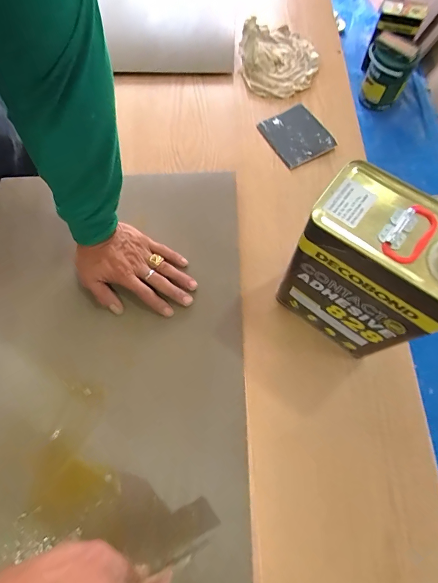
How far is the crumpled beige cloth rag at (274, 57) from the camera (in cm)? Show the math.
Edges: (255, 16), (255, 95)
Real span ≈ 15.9 cm
Apparent span = 95 - 16 = 79 px
Focal length ≈ 330 px
Distance = focal length * real span / apparent span = 330 * 15.9 / 79 = 66.4 cm
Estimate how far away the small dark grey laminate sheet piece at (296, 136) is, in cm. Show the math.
Edges: (280, 113), (315, 158)
Real span ≈ 10.8 cm
Apparent span = sqrt((315 - 280)^2 + (158 - 113)^2) = 57 px
Distance = focal length * real span / apparent span = 330 * 10.8 / 57 = 62.5 cm
